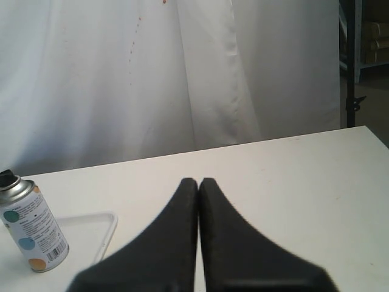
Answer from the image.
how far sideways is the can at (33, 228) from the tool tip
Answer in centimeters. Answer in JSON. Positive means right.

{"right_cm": -22.0}

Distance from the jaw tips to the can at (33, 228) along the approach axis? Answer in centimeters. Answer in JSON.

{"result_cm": 24.7}

